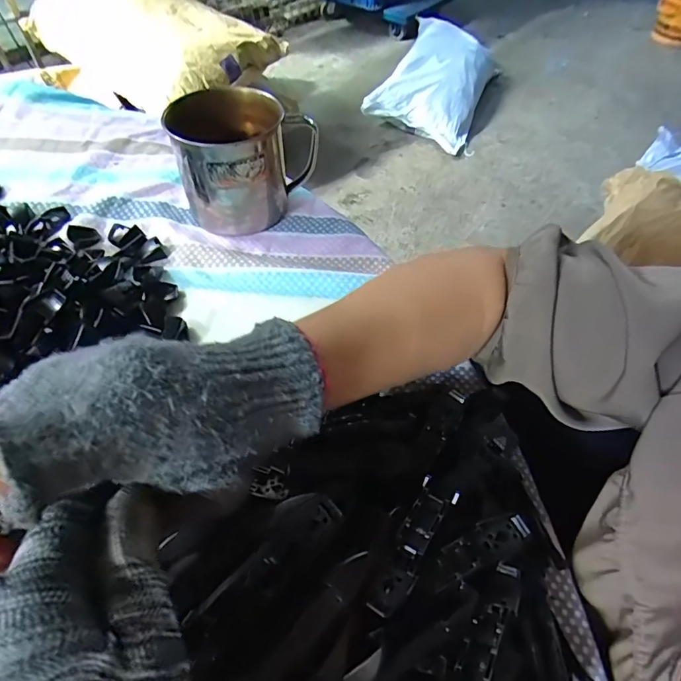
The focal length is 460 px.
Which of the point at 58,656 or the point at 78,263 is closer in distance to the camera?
the point at 58,656

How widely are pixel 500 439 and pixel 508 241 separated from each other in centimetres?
162.5

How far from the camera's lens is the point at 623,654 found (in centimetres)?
22.7

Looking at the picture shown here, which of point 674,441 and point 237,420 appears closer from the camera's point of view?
point 237,420

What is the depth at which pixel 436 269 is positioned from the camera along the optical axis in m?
0.27

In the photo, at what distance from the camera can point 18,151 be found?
477 millimetres

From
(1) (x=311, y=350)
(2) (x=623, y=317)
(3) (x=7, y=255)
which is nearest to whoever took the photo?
(1) (x=311, y=350)

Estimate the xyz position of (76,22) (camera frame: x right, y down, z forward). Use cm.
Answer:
(-89.1, -107.2, 154.9)

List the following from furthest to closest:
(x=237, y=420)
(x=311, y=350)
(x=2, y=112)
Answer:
1. (x=2, y=112)
2. (x=311, y=350)
3. (x=237, y=420)

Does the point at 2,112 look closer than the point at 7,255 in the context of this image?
No

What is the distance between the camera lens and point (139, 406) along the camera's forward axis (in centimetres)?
14.4

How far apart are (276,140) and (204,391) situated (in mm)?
290

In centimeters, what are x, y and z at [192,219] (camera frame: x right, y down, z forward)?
(-13.5, -11.1, 41.8)

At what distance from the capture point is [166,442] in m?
0.15

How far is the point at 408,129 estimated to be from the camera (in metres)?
2.03

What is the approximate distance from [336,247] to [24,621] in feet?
1.08

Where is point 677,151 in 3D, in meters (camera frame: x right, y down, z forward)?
(1.182, -0.665, 1.611)

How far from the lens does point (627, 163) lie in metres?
2.01

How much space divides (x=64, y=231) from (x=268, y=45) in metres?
1.41

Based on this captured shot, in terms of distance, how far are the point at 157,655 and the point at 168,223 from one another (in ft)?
1.16

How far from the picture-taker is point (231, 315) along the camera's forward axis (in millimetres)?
350

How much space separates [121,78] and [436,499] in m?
1.81

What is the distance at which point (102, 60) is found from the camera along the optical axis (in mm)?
1556
